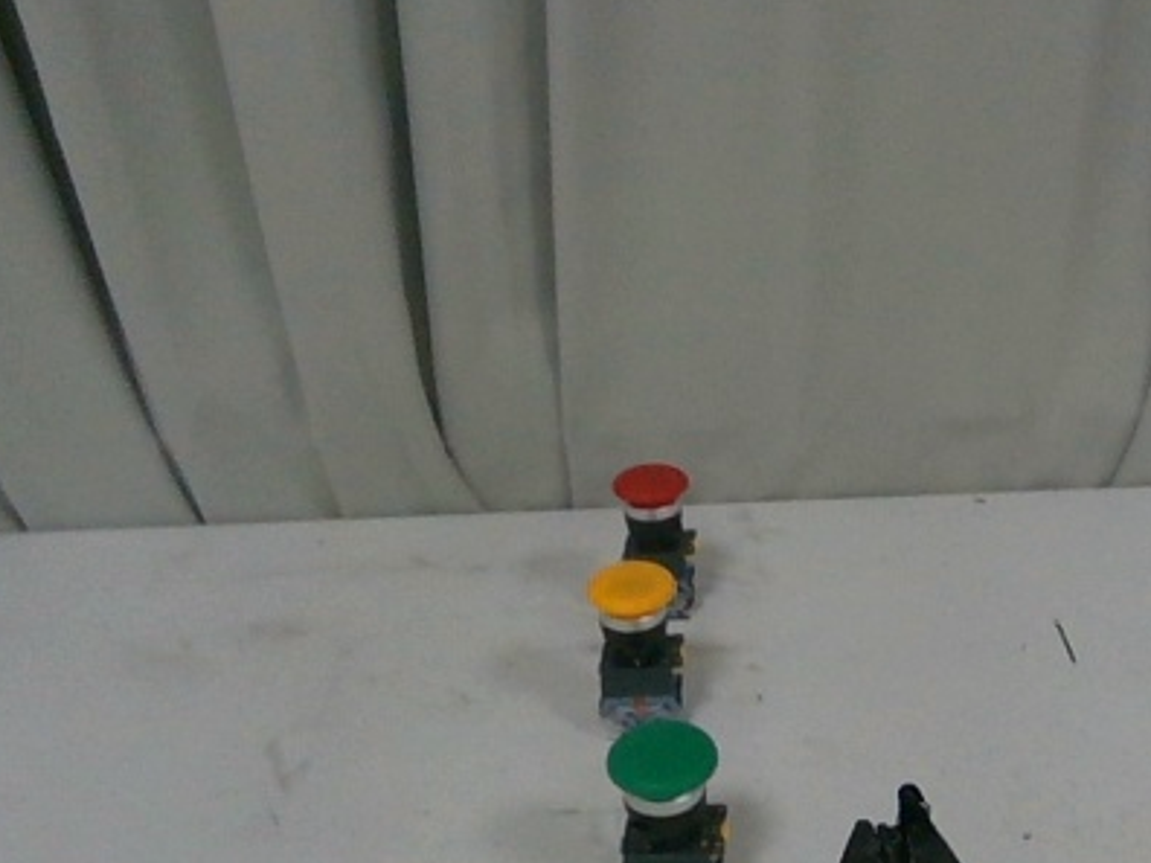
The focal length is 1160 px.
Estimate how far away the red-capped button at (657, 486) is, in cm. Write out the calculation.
Actual size ≈ 3.6 cm
Endpoints: (614, 486), (687, 486)
Apparent size = 687 - 614 = 73 px
Depth = focal length × actual size / apparent size = 1160 × 3.6 / 73 = 57.2 cm
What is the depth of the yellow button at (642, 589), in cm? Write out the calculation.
Actual size ≈ 3.7 cm
Endpoints: (588, 589), (675, 589)
Apparent size = 675 - 588 = 87 px
Depth = focal length × actual size / apparent size = 1160 × 3.7 / 87 = 49.3 cm
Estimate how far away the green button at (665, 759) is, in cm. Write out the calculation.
Actual size ≈ 3.6 cm
Endpoints: (608, 759), (716, 759)
Apparent size = 716 - 608 = 108 px
Depth = focal length × actual size / apparent size = 1160 × 3.6 / 108 = 38.7 cm
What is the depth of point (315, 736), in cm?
52.8
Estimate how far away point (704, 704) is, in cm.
54.0
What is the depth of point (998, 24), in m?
0.542
